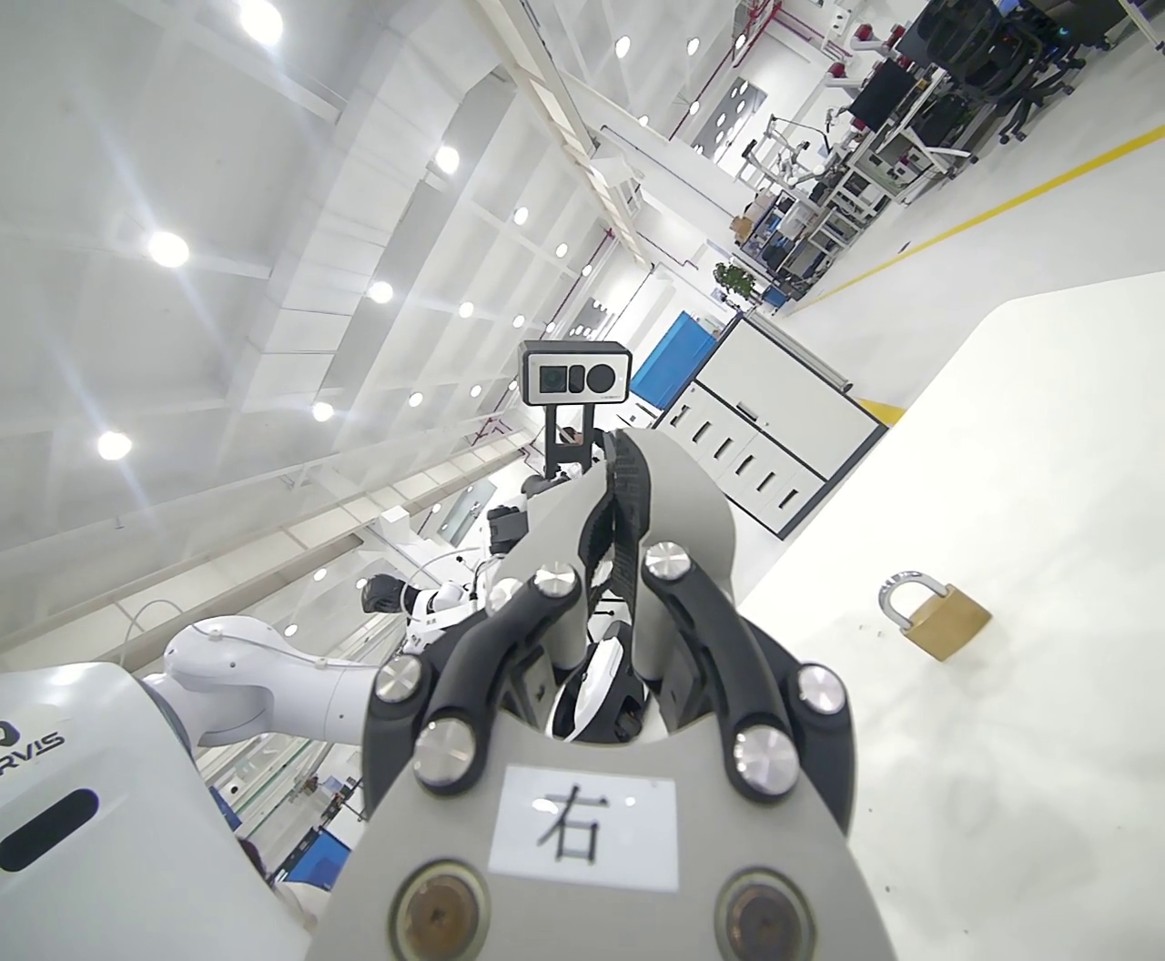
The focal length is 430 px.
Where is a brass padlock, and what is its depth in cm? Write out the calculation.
Location: (948, 619)
Endpoints: (909, 638), (949, 584)
Span in the image = √((949 − 909)² + (638 − 584)²) = 67 px
Real span ≈ 4.3 cm
Depth = focal length × real span ÷ span in the image = 430 × 4.3 ÷ 67 = 27.6 cm
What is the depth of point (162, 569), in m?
3.581
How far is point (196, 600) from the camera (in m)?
3.629
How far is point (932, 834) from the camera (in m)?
0.204
